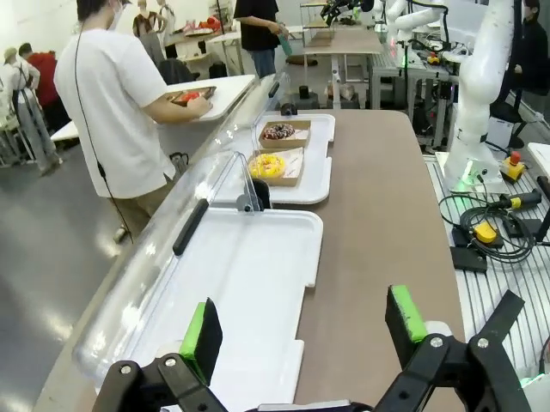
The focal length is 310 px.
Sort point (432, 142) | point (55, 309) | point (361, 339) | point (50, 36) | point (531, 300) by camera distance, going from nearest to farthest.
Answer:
point (361, 339)
point (531, 300)
point (55, 309)
point (432, 142)
point (50, 36)

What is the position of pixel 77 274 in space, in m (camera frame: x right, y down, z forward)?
(-1.382, 0.452, 1.860)

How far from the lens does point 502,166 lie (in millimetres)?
877

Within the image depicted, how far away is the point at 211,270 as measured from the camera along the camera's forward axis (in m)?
0.563

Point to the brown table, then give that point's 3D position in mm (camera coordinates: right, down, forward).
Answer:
(378,222), at (215, 26, 618)

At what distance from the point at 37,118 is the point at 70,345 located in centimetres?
274.5

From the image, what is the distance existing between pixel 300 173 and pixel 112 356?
583 millimetres

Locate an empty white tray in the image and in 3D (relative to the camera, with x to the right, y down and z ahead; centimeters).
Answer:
(258,283), at (-2.7, 12.8, 53.0)

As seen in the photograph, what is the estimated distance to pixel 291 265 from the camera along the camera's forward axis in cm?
55.0

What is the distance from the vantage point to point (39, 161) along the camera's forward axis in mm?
2972

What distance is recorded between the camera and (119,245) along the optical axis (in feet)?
6.729

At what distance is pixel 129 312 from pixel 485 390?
340 millimetres

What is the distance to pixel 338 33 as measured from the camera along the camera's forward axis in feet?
8.600

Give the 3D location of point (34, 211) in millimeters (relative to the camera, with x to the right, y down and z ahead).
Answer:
(-2482, 15, 2560)

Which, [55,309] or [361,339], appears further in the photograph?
[55,309]

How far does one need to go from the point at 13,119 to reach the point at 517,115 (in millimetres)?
5512

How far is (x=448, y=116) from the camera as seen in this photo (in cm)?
231.4

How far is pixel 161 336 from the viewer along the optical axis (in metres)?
0.468

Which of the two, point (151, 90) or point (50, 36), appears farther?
point (50, 36)
